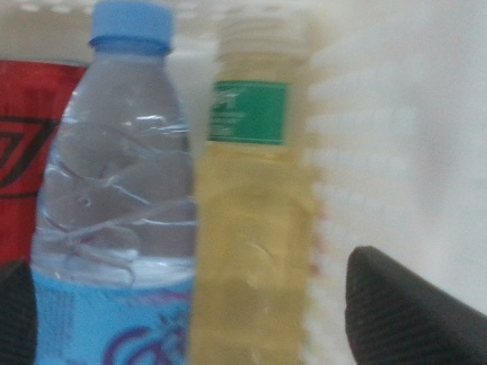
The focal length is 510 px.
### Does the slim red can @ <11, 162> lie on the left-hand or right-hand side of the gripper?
left

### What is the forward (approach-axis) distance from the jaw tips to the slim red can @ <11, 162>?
about 0.129 metres

